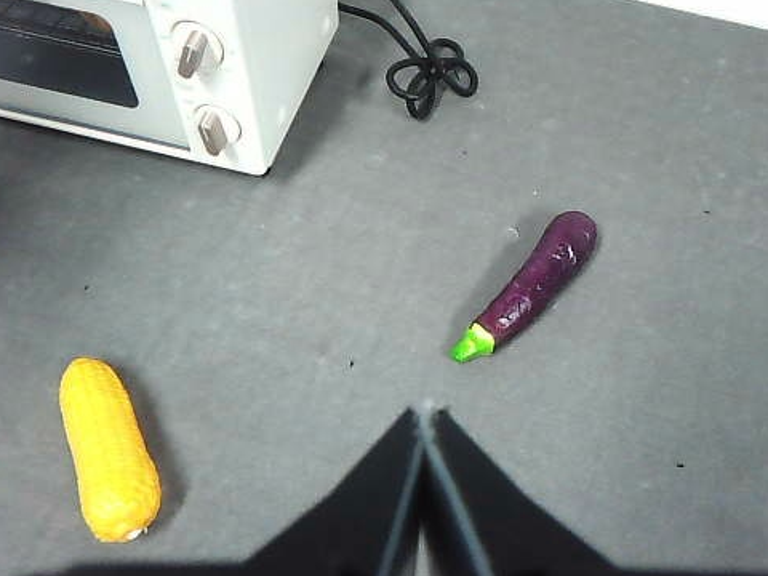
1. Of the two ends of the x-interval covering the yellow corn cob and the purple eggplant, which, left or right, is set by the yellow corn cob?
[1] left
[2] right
1
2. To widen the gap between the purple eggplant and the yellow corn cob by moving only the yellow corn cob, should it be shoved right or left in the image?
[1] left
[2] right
1
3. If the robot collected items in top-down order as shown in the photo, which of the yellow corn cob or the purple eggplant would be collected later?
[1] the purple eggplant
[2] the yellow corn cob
2
